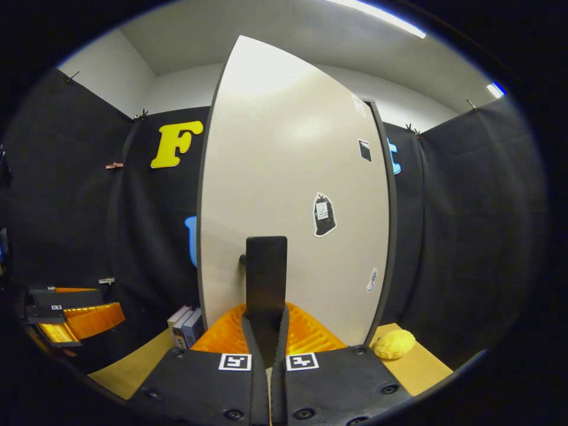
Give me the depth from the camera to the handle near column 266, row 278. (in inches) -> approx. 4.8 inches
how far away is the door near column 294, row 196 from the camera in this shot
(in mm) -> approx. 196 millimetres
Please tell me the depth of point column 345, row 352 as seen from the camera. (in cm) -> approx. 6.2 centimetres
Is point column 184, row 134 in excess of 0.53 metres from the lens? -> yes
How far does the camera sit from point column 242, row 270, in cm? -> approx. 15.1 centimetres
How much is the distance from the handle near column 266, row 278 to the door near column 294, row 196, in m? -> approx. 0.105 metres
